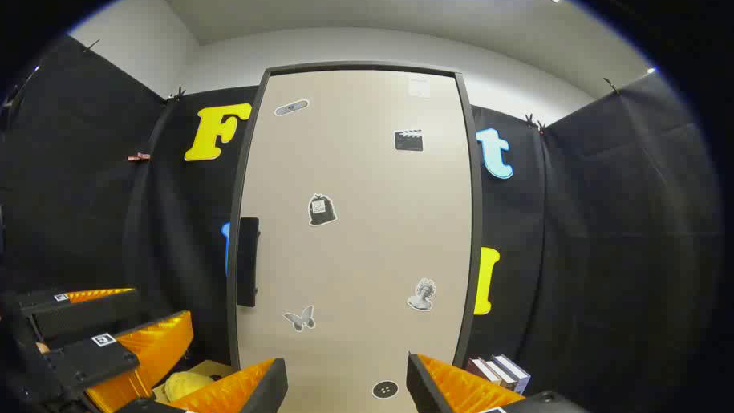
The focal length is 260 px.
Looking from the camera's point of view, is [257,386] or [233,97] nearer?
[257,386]

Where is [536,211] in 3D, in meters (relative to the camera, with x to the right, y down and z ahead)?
(0.715, -0.008, 0.922)

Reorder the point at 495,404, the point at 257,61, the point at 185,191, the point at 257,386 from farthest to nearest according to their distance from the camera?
the point at 257,61, the point at 185,191, the point at 257,386, the point at 495,404

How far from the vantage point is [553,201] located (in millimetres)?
888

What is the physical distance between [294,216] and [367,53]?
1214mm

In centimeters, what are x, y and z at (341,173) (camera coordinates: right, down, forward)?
(-3.5, -5.3, 36.2)

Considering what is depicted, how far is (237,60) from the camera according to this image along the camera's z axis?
3.546ft

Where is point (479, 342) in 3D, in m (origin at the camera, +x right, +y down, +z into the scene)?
(0.464, 0.583, 0.815)

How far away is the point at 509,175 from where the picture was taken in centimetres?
96.0

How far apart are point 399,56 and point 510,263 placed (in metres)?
1.217

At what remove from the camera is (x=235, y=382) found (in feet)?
0.285

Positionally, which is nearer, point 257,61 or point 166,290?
point 166,290

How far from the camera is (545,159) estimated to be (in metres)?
0.968

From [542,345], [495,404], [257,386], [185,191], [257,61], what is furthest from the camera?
[257,61]

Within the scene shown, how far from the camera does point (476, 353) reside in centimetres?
80.5

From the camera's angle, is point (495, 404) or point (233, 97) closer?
point (495, 404)

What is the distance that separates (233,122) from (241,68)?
1.452ft

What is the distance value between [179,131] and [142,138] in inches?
7.63

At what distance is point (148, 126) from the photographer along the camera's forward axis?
0.802 meters

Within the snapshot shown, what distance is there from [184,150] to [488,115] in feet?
4.487

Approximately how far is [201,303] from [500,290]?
3.904ft

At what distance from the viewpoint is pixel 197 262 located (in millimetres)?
831

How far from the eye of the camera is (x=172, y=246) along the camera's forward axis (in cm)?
82.4
